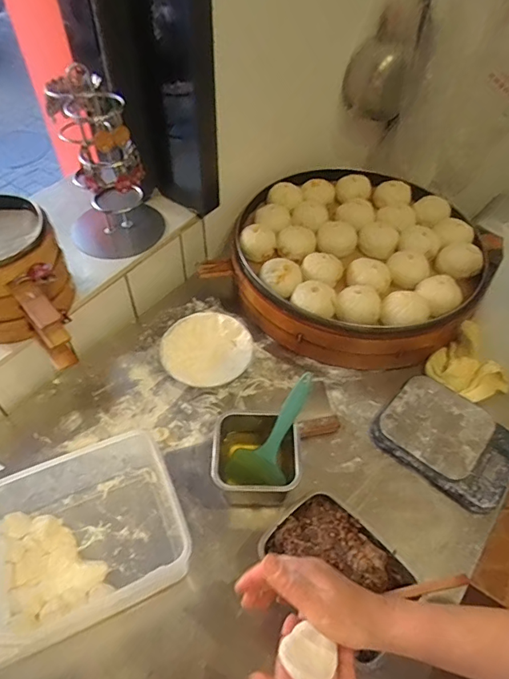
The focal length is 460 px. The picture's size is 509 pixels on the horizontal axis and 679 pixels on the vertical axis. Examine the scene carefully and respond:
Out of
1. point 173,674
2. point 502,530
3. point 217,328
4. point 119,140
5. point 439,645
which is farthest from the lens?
point 502,530

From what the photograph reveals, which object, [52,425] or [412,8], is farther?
[412,8]

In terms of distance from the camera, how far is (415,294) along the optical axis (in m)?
0.790

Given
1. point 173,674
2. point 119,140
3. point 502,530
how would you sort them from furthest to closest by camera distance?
point 502,530 > point 119,140 > point 173,674

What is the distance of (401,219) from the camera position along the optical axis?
3.143ft

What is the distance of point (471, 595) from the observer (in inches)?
52.41

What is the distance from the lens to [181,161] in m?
0.901

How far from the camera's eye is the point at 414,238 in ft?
3.036

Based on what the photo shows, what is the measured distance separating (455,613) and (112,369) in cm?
62.8

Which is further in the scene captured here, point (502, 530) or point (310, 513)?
point (502, 530)

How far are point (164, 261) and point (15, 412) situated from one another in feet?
1.310

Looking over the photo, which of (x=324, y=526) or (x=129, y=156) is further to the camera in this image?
(x=129, y=156)

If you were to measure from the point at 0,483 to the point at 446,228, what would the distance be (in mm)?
895

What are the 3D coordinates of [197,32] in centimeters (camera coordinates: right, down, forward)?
(-8.8, -47.2, 70.1)

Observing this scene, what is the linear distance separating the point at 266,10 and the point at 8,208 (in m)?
0.948

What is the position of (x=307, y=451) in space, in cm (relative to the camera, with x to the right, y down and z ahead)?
(8.5, 17.8, 72.6)

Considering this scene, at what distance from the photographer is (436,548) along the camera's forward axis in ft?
2.105

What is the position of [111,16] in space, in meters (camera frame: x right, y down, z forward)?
(-0.233, -0.526, 0.742)

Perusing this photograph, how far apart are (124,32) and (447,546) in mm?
947

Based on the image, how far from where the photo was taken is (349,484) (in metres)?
0.692

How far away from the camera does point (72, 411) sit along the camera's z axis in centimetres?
76.3

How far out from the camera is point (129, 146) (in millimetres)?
751

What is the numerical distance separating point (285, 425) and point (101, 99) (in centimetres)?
59.1
